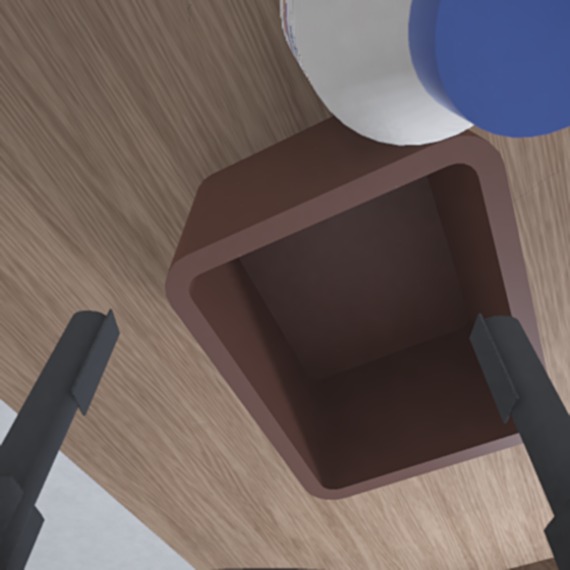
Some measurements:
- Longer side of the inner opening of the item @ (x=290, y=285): 14.6 cm
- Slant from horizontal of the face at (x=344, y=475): 90°
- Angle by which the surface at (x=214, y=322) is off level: 89°
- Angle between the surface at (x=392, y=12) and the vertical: 26°
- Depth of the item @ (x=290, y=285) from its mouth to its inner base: 8.3 cm
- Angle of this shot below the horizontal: 58°
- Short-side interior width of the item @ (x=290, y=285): 11.1 cm
